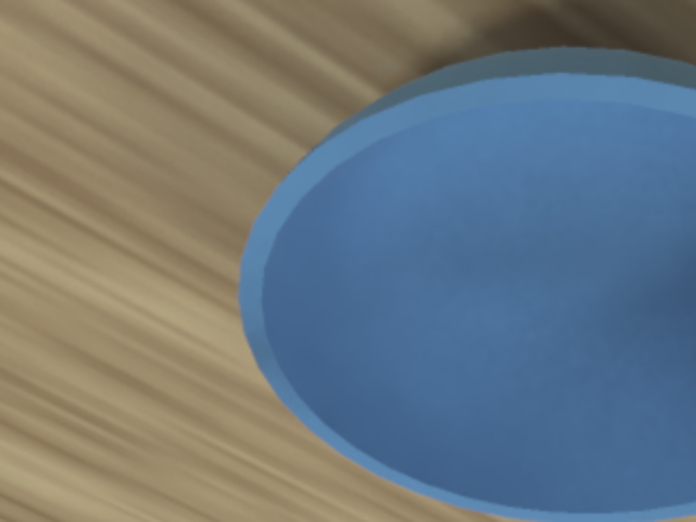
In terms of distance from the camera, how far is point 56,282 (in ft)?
0.59

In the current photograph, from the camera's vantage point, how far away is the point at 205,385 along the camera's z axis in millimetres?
192

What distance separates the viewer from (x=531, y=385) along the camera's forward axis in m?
0.16

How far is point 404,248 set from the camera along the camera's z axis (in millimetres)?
152

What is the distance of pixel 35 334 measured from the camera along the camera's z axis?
0.622 ft
